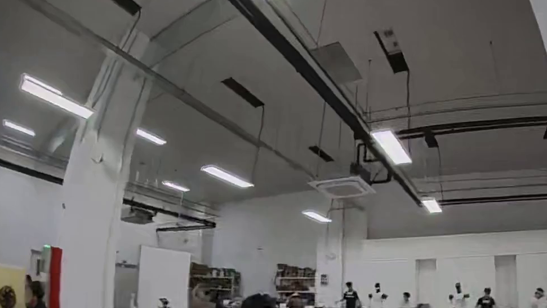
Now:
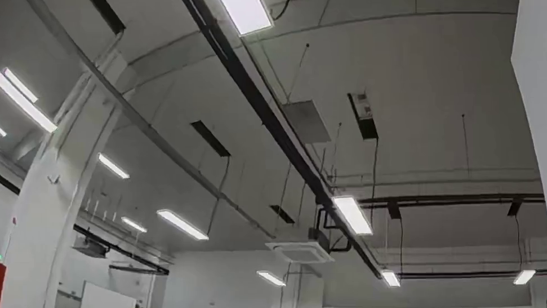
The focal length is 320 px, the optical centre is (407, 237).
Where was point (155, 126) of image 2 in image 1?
[185, 89]
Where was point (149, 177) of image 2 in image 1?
[187, 139]
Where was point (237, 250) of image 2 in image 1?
[281, 193]
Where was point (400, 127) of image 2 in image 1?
[430, 59]
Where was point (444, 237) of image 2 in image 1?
[482, 162]
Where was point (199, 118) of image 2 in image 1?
[230, 75]
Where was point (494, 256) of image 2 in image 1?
[533, 179]
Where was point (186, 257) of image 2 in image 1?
[230, 208]
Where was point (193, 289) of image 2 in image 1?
[241, 238]
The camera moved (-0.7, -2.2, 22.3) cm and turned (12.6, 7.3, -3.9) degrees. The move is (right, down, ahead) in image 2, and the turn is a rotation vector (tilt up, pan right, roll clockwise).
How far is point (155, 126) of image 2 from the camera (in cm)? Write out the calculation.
In image 1: (185, 89)
Lens distortion: too large to triangulate
Depth by eye ≈ 494.0 cm
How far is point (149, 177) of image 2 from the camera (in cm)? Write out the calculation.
In image 1: (187, 139)
Lens distortion: too large to triangulate
Depth by eye ≈ 635.4 cm
